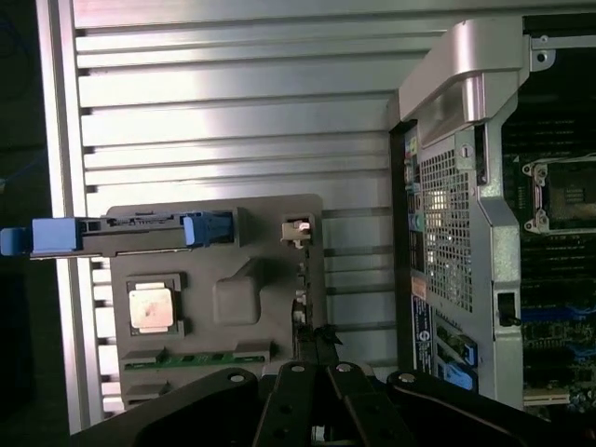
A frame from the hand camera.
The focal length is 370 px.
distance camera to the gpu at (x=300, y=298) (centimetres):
31.1
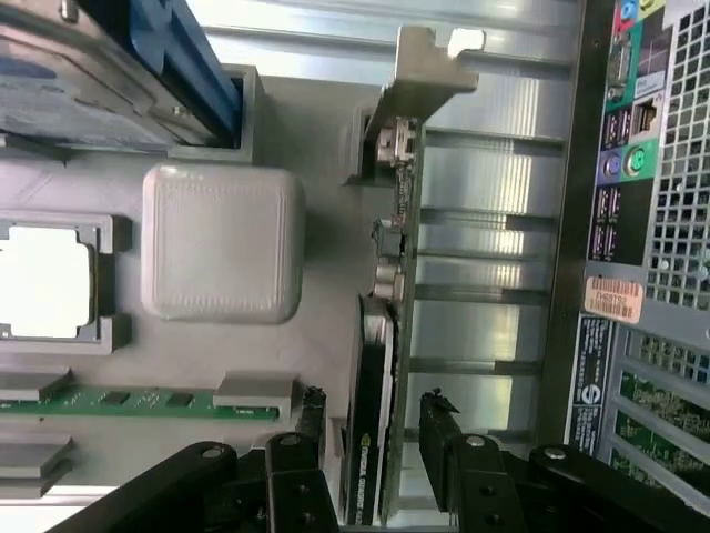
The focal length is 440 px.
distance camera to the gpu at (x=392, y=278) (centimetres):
15.2
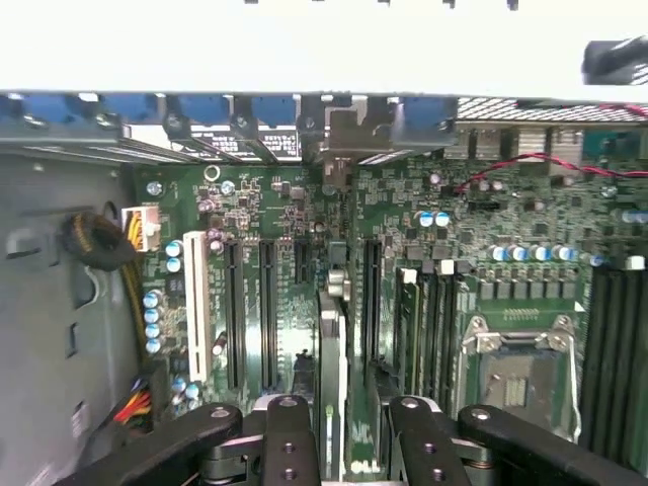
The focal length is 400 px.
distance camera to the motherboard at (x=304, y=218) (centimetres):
23.3
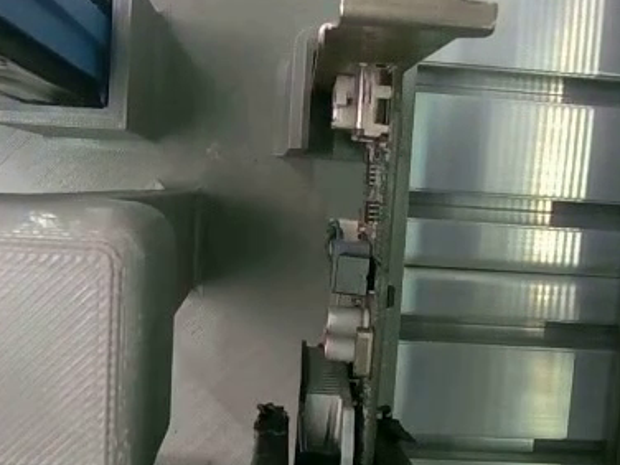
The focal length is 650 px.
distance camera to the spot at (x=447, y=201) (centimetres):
20.9
